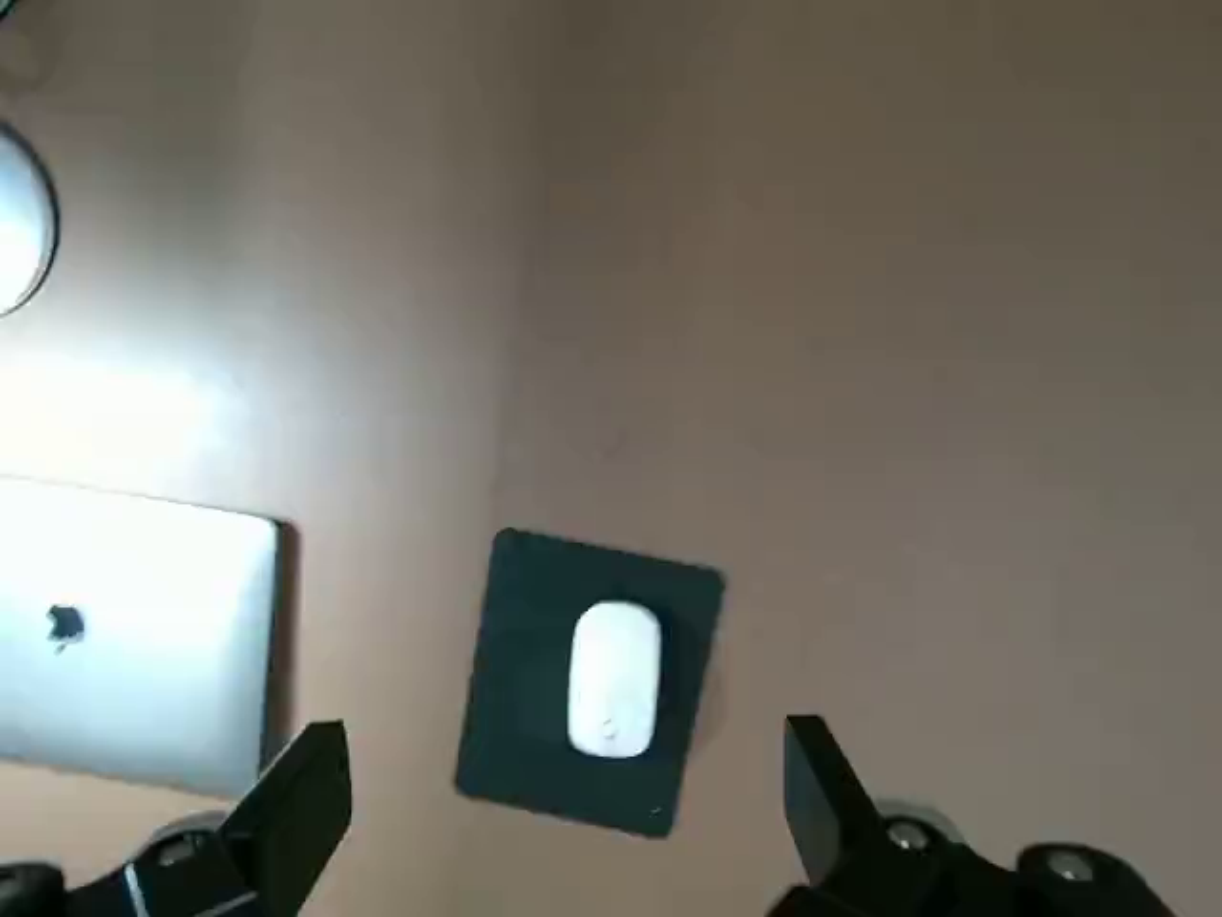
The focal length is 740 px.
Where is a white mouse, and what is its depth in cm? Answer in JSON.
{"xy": [617, 639], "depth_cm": 48.6}
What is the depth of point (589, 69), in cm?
47.5
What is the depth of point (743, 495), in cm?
50.3
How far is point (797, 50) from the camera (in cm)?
46.4
